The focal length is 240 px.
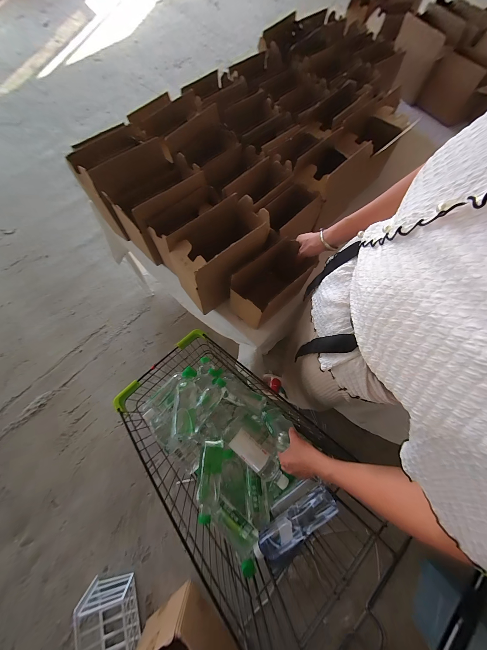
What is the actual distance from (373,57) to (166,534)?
7.313 ft

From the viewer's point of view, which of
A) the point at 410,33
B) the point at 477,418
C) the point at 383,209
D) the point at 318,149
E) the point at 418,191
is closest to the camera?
the point at 477,418

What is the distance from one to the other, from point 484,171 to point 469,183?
1.1 centimetres

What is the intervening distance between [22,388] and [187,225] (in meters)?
1.520

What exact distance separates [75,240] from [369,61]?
192.3cm

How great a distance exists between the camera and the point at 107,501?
1203 mm

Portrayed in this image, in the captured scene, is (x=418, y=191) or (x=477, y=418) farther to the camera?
(x=418, y=191)

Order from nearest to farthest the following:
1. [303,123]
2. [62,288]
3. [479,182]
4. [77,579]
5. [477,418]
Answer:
1. [477,418]
2. [479,182]
3. [303,123]
4. [77,579]
5. [62,288]

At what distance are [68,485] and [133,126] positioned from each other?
1617mm

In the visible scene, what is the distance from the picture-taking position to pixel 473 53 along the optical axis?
0.948 metres

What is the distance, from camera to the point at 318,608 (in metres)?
0.460

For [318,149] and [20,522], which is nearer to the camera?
[318,149]

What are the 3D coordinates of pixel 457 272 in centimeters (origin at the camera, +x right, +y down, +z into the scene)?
(16.1, -4.0, 17.9)

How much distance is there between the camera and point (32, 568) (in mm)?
1103

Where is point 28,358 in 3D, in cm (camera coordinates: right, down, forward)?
(-129.7, 20.2, 143.8)

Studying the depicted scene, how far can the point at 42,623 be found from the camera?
3.390ft

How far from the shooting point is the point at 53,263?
1.680 metres

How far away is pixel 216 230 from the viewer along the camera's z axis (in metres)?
0.621

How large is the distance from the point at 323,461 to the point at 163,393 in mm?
534

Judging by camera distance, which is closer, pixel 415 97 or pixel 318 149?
pixel 318 149

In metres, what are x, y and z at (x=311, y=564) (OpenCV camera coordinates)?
(0.151, 0.533, 0.530)

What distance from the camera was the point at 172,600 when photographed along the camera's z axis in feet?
3.336

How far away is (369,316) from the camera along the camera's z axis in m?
0.252
